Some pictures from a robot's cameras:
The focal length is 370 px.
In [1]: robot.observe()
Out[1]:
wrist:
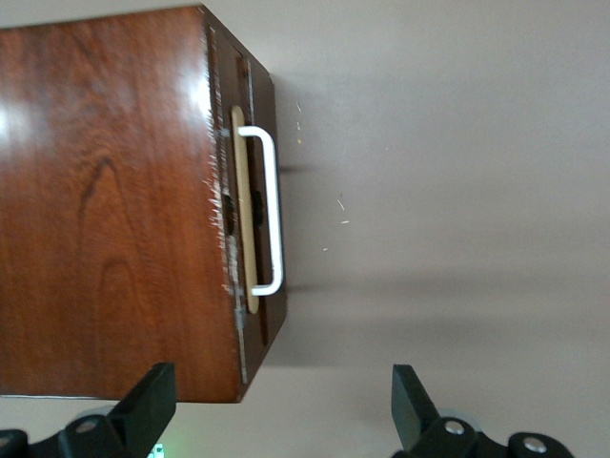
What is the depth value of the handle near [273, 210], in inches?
14.1
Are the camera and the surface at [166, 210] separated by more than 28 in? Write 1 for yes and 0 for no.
0
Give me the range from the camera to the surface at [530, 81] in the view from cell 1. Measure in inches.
17.7
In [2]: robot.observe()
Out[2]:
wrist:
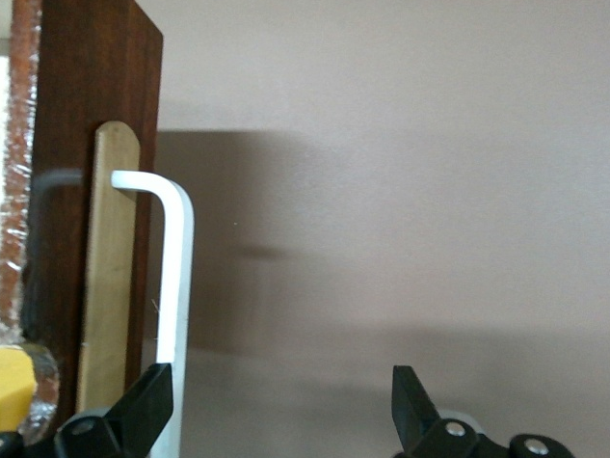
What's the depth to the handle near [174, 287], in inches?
6.0
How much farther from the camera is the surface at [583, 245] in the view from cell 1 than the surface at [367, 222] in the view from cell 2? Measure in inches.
7.5
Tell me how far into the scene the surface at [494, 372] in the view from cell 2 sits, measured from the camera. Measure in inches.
10.5
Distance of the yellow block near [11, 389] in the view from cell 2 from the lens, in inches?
6.3
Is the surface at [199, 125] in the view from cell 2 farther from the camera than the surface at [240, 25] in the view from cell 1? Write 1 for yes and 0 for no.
0
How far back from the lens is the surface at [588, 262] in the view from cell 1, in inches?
18.7
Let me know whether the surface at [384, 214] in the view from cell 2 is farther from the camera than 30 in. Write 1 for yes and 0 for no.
0
